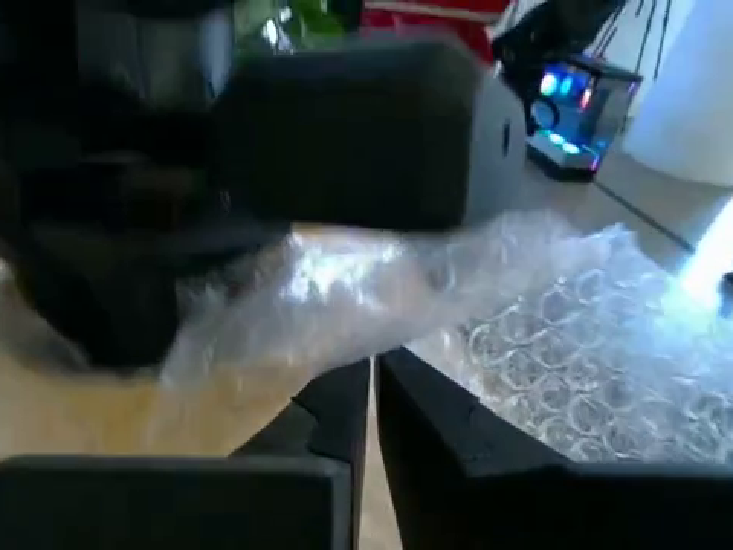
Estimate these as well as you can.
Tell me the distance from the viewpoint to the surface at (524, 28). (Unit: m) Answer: 0.586 metres
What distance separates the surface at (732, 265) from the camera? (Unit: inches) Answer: 80.9 inches
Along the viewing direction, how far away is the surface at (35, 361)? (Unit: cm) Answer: 22.5 centimetres
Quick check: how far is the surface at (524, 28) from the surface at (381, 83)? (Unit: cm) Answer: 60.2 centimetres
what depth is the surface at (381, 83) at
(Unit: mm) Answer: 73 millimetres
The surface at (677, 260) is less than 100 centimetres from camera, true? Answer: No
